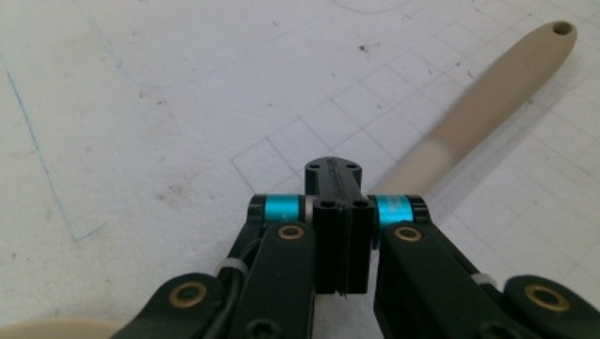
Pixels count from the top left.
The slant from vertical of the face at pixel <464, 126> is 82°.
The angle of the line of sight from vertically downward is 30°.
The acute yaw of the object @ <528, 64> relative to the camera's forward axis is 53°.
